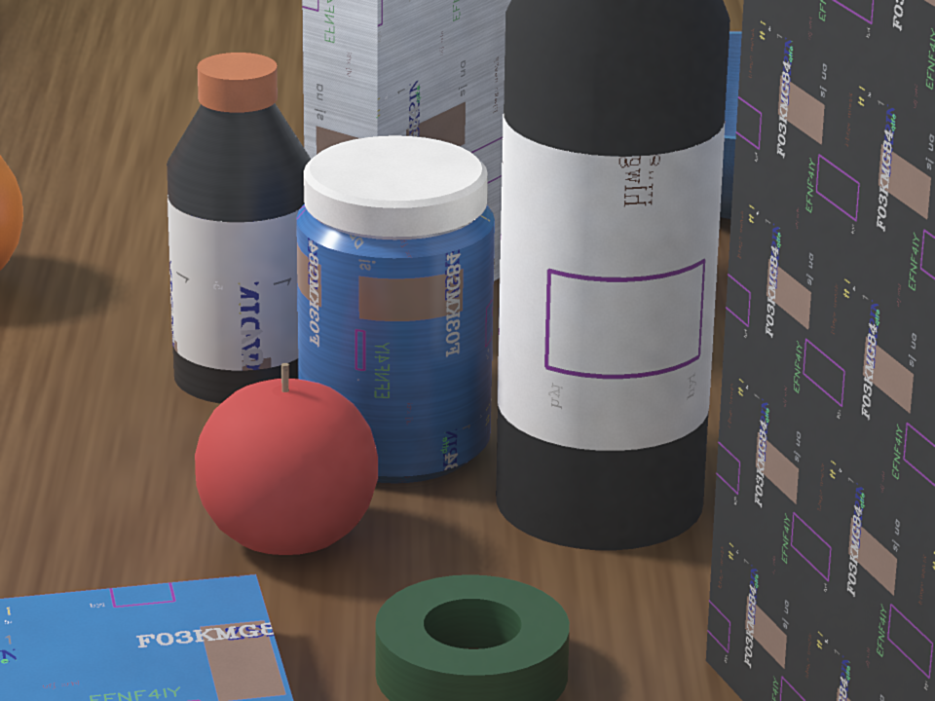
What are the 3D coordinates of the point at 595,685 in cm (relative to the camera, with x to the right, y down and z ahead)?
(4.2, 11.0, 94.6)

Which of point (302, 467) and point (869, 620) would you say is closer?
point (869, 620)

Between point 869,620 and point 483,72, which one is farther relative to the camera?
point 483,72

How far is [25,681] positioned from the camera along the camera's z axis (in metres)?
0.91

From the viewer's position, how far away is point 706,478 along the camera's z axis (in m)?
1.08

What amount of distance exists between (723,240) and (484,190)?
258mm

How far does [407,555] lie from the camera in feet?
3.35

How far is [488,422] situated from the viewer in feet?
3.56

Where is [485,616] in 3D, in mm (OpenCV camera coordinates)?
(6, 88, 960)

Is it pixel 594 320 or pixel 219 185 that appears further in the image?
pixel 219 185

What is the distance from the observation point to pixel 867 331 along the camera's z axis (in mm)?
822

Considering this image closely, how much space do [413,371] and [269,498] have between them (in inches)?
3.38

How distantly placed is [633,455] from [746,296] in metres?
0.14

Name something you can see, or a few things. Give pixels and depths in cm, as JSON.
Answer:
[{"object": "jar", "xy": [400, 296], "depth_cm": 103.1}]

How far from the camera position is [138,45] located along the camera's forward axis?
1.50 meters

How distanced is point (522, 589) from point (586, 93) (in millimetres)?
166

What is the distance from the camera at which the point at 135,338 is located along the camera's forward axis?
1180 mm

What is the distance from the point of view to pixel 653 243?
97.8cm
